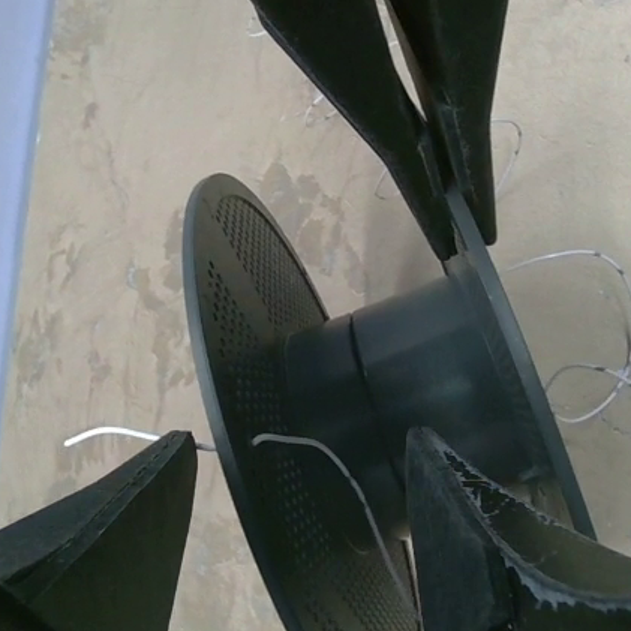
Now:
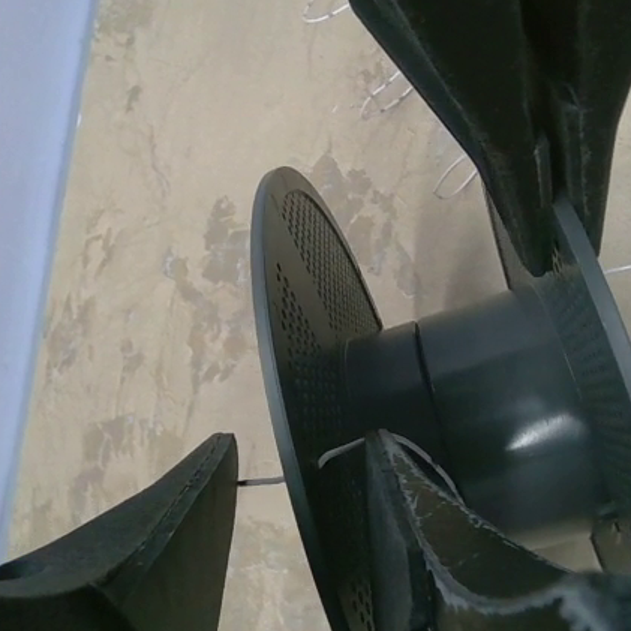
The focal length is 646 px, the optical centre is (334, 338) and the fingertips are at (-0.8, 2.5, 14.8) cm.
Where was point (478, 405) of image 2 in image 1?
[408, 389]
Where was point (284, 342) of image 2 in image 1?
[215, 332]
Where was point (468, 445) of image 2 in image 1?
[399, 427]
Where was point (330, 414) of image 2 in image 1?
[267, 401]
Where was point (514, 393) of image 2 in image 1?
[442, 375]
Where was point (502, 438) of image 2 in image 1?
[432, 418]
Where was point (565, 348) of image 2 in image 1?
[484, 332]
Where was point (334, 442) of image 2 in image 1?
[263, 428]
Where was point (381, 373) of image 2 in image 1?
[322, 363]
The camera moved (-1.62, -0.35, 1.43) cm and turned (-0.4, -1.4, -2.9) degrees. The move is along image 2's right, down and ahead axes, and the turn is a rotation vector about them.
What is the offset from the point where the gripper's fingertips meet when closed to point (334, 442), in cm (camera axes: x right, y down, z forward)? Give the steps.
In image 1: (263, 428)
Lens distortion: small
Corrected for the turn = (263, 428) rotated by (0.4, 1.4, 2.9) degrees = (275, 420)
Disparity in x = 275 - 334 = -59 px
Pixels from centre = 275 - 334 = -59 px
Depth = (focal length * move right - pixels from centre * move ahead) / disparity = (646 * (-1.62) - (-59) * 1.43) / (-59) = (-1046.52 - (-84.37)) / (-59) = -962.15 / (-59) = 16.3 cm
Right of the camera = (x - centre x) * depth / focal length = (334 - 334) * 16.3 / 646 = 0.0 cm
Down from the camera = (y - centre y) * depth / focal length = (442 - 338) * 16.3 / 646 = 2.6 cm
From the fingertips = (right, down, depth) - fingertips = (0.0, 2.6, 16.3) - (-0.8, 2.5, 14.8) = (0.8, 0.1, 1.5) cm
Between the fingers? maybe
